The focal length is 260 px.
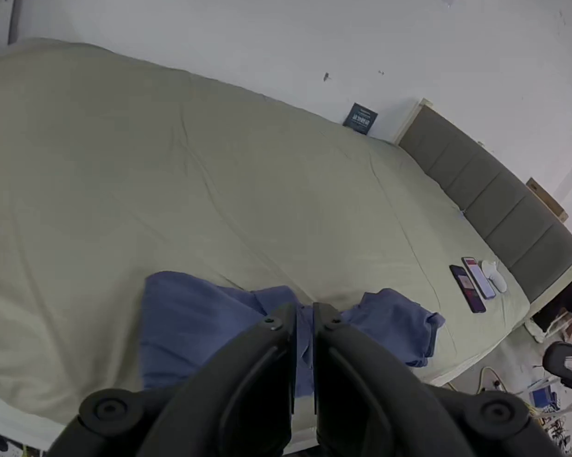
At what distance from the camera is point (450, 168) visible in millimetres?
1057

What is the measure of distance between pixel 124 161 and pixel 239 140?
316 mm

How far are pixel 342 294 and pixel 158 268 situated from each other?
0.966 ft

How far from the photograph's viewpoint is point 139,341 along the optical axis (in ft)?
0.825

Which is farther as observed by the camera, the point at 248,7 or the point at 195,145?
the point at 248,7

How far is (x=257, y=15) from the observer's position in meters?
0.853

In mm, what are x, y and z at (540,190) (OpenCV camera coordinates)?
(3255, -358, 2290)

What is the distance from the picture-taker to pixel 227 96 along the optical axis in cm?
85.5

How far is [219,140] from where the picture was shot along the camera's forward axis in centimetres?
60.7

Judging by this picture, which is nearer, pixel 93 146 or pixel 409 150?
pixel 93 146

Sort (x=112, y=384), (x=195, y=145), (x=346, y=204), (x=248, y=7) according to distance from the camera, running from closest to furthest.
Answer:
(x=112, y=384) → (x=195, y=145) → (x=346, y=204) → (x=248, y=7)

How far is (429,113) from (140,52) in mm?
1483

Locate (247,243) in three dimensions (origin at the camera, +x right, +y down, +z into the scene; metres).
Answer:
(-0.063, 0.025, 0.429)

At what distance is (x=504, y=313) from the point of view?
60.8 cm

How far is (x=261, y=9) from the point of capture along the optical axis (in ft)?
2.743

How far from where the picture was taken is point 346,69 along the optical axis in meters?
1.112

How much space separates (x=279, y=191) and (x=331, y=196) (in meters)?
0.154

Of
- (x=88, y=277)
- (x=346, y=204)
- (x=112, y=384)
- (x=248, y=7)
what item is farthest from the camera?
(x=248, y=7)

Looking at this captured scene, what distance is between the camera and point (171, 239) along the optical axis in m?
0.366

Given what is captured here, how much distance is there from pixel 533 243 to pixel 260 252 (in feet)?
3.186

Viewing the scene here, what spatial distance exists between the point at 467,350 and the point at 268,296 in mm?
480

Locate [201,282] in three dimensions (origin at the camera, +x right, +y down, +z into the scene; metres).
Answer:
(-0.103, 0.067, 0.309)

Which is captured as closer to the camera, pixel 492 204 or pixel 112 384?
pixel 112 384
